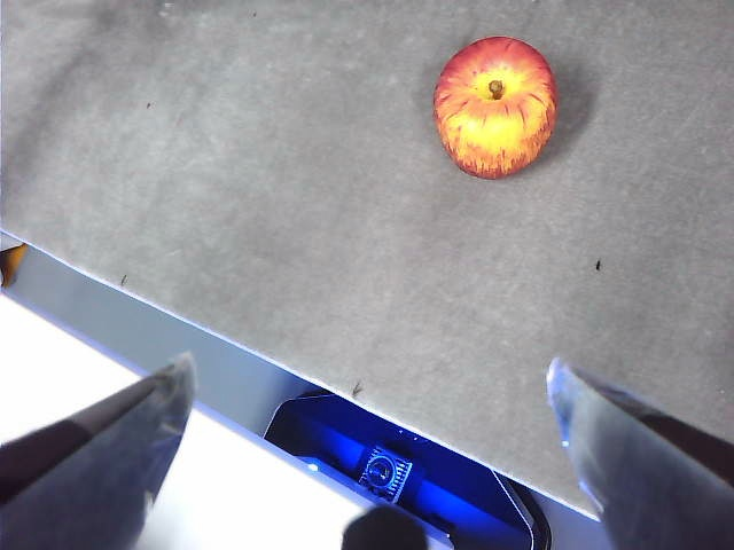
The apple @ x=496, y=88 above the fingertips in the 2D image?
Yes.

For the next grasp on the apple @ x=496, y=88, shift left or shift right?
Right, no doubt.

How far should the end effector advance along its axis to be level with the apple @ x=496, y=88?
7.3 inches or so.

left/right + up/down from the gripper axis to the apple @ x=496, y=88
It's 2.6 inches right and 2.5 inches up in the gripper's frame.

